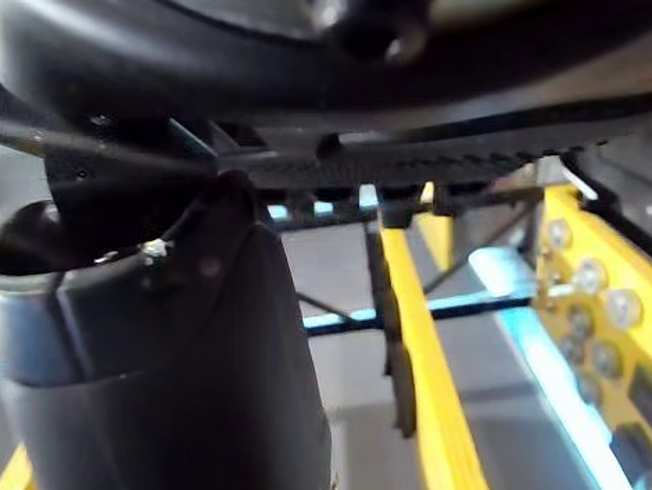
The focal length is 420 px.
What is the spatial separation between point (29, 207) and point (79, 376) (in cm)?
3.4

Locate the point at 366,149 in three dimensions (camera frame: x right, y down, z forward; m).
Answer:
(0.007, -0.016, 0.072)

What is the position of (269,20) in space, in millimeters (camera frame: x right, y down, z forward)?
(-7, -26, 50)

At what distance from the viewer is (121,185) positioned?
66mm

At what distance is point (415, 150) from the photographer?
0.242 ft

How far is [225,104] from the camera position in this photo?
0.179 feet

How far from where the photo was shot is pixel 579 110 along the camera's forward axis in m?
0.065

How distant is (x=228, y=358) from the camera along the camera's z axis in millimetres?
59

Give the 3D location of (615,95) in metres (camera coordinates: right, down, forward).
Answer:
(0.043, -0.022, 0.062)

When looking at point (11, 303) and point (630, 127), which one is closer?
point (11, 303)

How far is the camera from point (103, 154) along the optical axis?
0.064 meters

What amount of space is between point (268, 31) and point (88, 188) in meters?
0.038

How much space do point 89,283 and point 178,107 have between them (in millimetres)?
26

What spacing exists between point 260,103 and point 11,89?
1.50 inches

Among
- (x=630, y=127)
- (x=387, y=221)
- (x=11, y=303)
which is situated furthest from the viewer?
(x=387, y=221)

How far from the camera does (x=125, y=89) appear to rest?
0.055 metres

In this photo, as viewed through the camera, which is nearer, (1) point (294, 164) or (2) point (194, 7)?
(2) point (194, 7)

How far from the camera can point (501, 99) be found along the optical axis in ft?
0.186

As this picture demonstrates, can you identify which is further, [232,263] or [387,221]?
[387,221]

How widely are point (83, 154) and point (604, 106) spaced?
3.15 inches

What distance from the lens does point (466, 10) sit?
0.167 feet

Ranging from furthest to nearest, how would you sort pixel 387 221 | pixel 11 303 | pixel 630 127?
1. pixel 387 221
2. pixel 630 127
3. pixel 11 303

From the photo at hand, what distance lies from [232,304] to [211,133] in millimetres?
28
